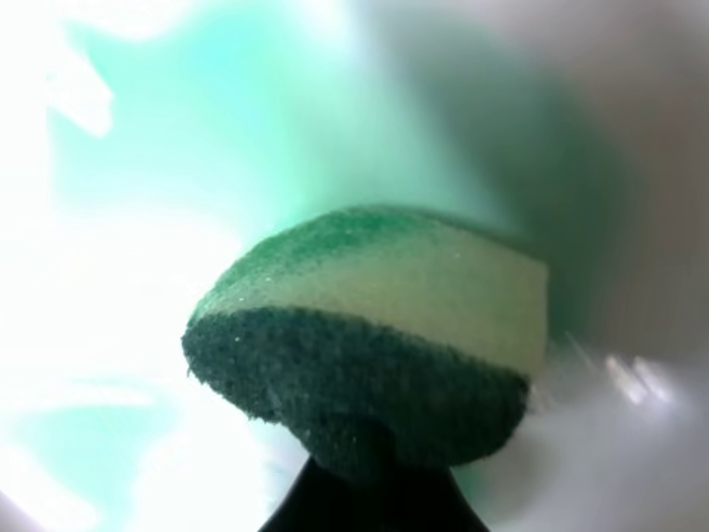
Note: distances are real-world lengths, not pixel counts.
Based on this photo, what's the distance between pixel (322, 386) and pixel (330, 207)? About 29 mm
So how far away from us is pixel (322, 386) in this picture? About 69 mm
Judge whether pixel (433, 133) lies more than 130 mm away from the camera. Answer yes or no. No
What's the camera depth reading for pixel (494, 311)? About 74 mm
